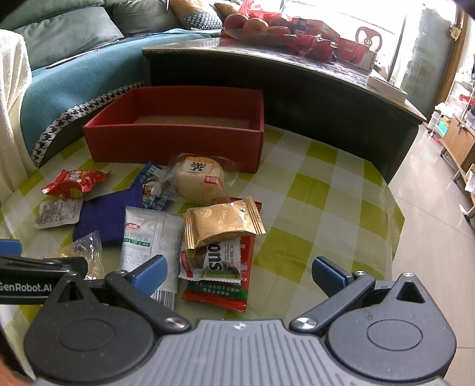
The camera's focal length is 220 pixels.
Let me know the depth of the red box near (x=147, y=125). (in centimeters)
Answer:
26.8
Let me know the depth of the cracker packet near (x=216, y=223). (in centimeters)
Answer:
21.4
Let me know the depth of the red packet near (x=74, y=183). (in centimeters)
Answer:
23.5
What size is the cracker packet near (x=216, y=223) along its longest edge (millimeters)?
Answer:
78
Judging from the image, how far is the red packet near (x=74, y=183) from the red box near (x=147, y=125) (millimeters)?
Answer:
128
